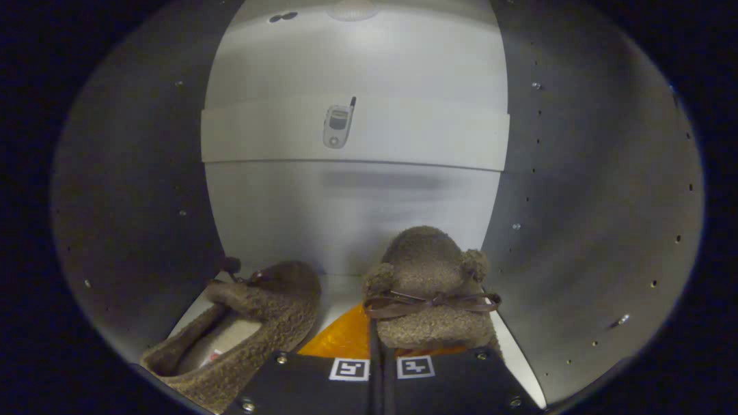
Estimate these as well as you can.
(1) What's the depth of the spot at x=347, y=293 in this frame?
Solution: 0.237 meters
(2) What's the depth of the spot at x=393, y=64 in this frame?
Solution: 0.174 meters
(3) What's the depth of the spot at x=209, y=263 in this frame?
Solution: 0.227 meters
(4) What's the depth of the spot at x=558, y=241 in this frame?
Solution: 0.119 meters
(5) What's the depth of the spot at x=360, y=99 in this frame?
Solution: 0.189 meters
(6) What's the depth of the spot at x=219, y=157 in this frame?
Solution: 0.207 meters
